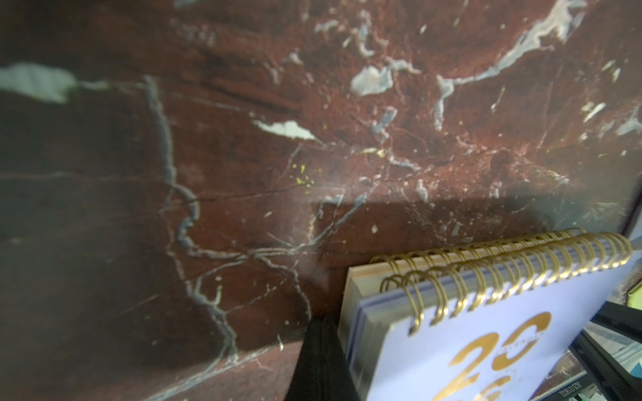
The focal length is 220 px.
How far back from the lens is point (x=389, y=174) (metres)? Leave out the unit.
0.079
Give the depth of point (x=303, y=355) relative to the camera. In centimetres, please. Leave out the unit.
7.3
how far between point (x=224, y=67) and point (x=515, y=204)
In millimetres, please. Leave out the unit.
135
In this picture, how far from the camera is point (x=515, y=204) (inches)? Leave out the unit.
4.3
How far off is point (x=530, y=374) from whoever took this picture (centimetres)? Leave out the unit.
13.6
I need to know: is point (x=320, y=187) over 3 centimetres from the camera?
Yes.
